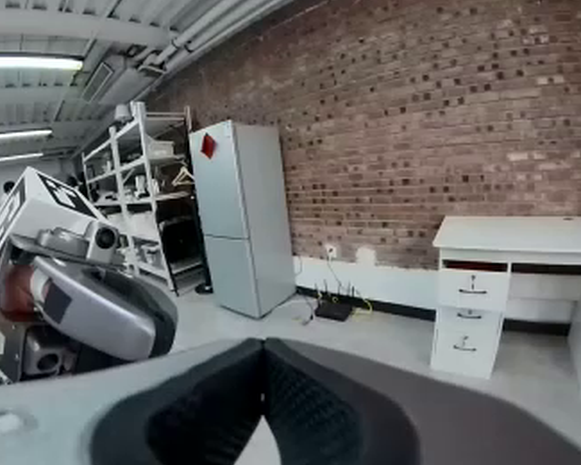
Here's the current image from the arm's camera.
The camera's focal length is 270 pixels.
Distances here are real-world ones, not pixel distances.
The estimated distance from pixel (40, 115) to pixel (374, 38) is 19.0 feet.
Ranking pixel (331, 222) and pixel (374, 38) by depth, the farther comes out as pixel (331, 222).
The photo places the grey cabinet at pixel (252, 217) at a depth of 6.6 feet.
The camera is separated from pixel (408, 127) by 5.5 feet.
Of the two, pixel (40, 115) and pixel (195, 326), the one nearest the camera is pixel (195, 326).
